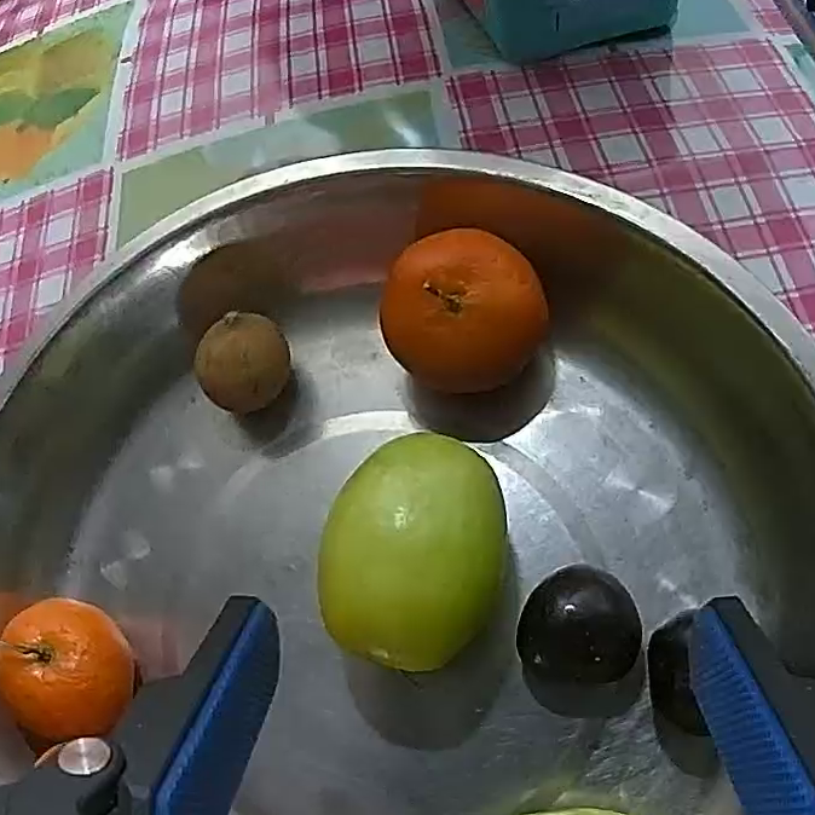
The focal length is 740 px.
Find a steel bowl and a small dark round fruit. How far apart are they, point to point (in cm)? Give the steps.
Steel bowl: pixel (680, 440), depth ~ 17.7 cm
Small dark round fruit: pixel (579, 631), depth ~ 14.9 cm
Difference across the image ~ 4.8 cm
Depth difference = 17.7 - 14.9 = 2.8 cm
Distance = sqrt(difference across the image**2 + depth difference**2) = sqrt(4.8**2 + 2.8**2) = 5.6 cm
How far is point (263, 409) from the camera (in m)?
0.195
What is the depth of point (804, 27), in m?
0.236
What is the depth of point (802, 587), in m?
0.152
